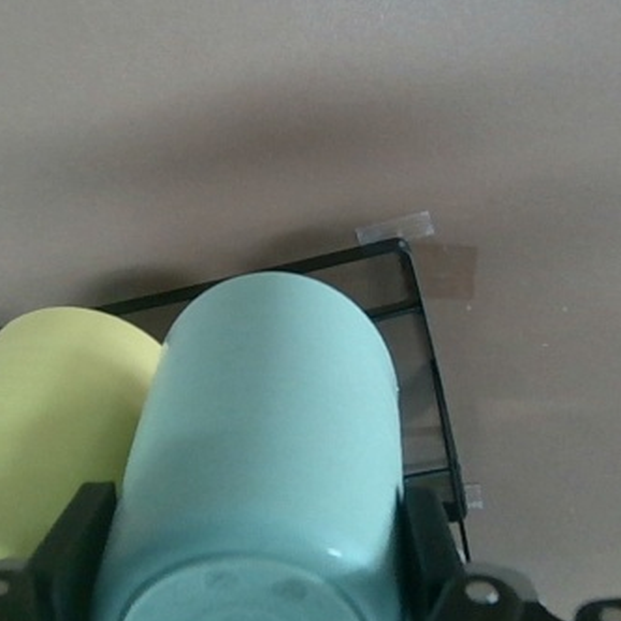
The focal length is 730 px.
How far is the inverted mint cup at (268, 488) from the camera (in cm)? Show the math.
Actual size ≈ 5.8 cm
Edges: (120, 488), (403, 488)
Size in the image = 403 − 120 = 283 px
Depth = focal length × actual size ÷ size in the image = 730 × 5.8 ÷ 283 = 15.0 cm
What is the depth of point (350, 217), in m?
0.295
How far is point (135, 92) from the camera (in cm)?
28.4
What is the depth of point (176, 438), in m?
0.148
